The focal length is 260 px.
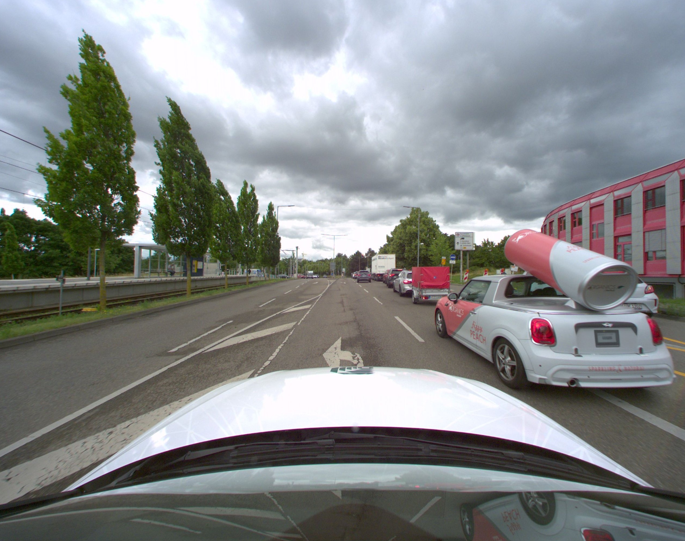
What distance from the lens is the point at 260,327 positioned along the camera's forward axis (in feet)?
22.9

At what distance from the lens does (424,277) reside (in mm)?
10615

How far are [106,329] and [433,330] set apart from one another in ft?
27.7

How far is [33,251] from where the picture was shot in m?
39.3

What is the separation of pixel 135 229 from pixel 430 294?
38.6 feet

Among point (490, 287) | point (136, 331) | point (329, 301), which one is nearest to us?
point (490, 287)

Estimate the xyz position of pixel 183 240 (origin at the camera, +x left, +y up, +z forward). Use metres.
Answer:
(9.10, 1.69, 15.19)

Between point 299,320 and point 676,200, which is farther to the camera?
point 676,200

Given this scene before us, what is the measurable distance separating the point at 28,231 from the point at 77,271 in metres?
7.60

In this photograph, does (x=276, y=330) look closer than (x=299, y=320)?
Yes

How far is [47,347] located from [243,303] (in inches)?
264

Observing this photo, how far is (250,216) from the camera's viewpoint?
996 inches

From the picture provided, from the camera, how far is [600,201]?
20.9m

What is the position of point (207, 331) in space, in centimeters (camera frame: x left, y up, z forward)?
(335, -149, 664)

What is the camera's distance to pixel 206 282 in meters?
29.3

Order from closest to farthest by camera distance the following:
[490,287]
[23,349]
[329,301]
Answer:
[490,287]
[23,349]
[329,301]

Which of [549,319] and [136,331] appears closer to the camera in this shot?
[549,319]

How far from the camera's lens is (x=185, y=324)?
25.1ft

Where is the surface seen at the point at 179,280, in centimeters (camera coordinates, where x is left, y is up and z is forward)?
(1413, -89, 2312)

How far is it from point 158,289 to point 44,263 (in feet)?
98.4

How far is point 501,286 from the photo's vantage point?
12.9ft

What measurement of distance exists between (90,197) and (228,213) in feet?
37.4

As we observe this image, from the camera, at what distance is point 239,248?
21183 millimetres
